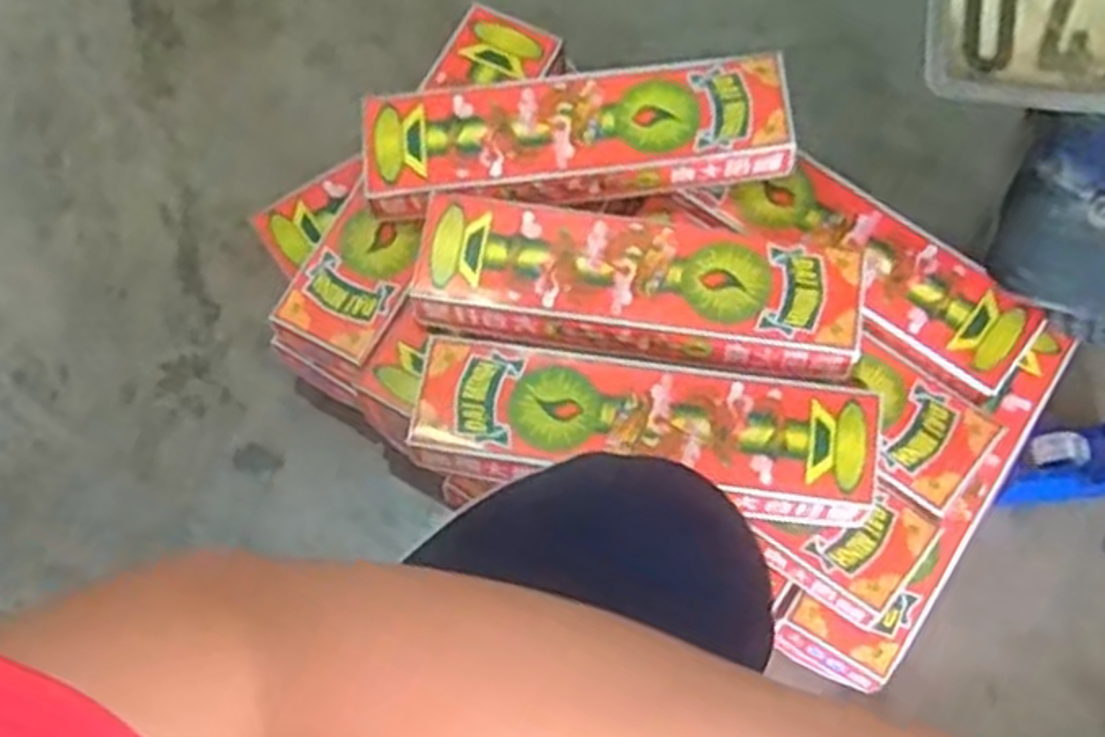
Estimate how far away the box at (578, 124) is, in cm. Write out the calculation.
Endpoints: (363, 164), (791, 113)
True size ≈ 31.5 cm
Size in the image = √((791 - 363)² + (164 - 113)²) = 431 px
Focal length ≈ 1050 px
Distance = focal length · true size / size in the image = 1050 · 31.5 / 431 = 76.7 cm
